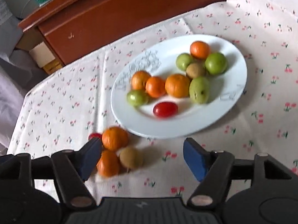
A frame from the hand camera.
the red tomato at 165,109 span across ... 2.1 centimeters.
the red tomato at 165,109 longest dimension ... 3.2 centimeters.
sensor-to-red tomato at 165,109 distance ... 25.1 centimeters.
